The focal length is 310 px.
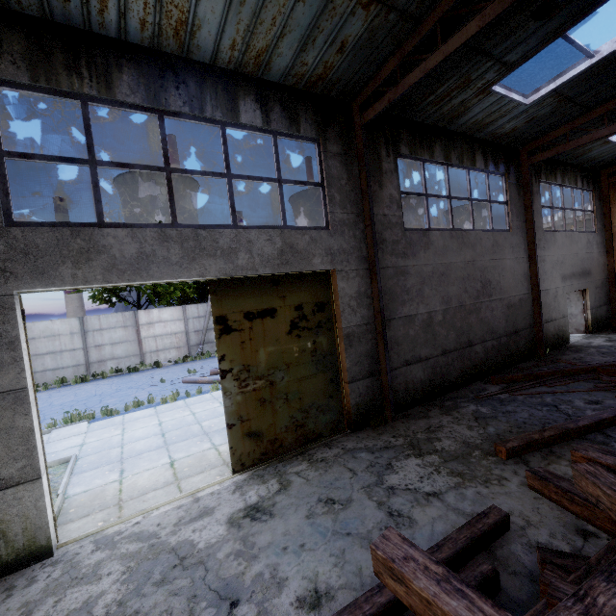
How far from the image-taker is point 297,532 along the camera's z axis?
14.5ft

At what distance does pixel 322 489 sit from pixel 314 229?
5181 mm

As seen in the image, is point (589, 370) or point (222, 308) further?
point (589, 370)

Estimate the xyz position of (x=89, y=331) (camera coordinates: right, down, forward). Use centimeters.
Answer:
(-1326, 143, 1866)

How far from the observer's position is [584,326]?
14.7 m

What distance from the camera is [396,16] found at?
5496 mm

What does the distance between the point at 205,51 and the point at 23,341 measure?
5.69 meters

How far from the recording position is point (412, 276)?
333 inches

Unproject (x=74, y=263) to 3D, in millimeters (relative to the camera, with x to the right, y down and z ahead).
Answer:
(-3564, -683, 4703)

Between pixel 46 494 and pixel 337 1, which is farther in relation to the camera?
pixel 337 1

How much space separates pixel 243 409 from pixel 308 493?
196 cm

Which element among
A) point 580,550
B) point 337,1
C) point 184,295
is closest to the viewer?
point 580,550

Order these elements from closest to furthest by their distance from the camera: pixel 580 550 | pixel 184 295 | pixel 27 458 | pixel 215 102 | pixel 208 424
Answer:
pixel 580 550
pixel 27 458
pixel 215 102
pixel 208 424
pixel 184 295

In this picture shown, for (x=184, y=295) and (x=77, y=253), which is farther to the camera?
(x=184, y=295)

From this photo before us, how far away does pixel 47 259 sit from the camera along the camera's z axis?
14.9ft

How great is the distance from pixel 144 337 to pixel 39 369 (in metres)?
5.46

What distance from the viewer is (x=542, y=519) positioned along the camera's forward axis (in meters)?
4.16

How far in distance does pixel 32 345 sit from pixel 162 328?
6636 millimetres

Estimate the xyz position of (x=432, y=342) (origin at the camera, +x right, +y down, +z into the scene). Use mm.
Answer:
(3569, 979, 8820)

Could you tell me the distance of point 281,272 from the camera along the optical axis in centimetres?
654

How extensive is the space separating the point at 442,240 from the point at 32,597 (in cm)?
1073

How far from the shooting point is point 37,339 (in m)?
17.3

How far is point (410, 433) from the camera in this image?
6965mm
